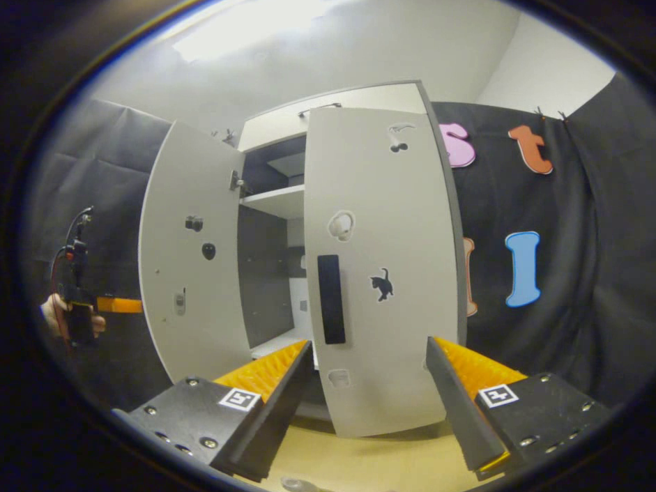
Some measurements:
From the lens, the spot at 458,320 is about 320 mm away.
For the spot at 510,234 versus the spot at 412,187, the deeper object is the spot at 510,234.
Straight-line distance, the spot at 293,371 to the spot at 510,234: 834 mm.
